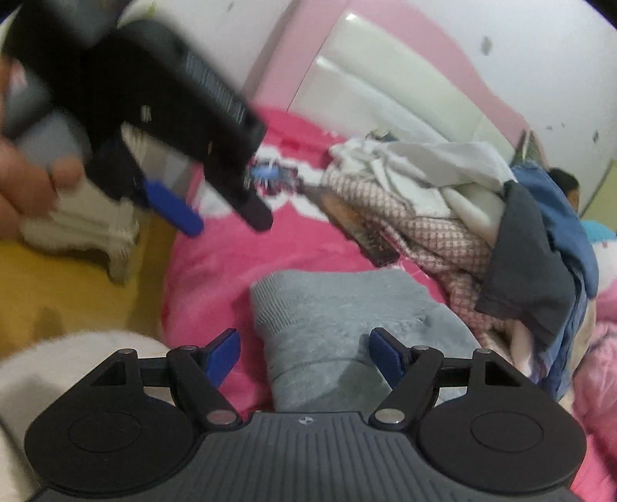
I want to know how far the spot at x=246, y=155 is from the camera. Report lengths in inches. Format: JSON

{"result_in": 4.6}

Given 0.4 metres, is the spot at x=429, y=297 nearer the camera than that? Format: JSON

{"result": true}

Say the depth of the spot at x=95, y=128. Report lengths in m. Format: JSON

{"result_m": 0.108}

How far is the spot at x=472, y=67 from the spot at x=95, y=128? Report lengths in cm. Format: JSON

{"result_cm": 114.2}

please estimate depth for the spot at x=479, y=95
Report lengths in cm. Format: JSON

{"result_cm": 78.4}

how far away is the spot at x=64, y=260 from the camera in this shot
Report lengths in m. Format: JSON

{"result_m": 0.602}

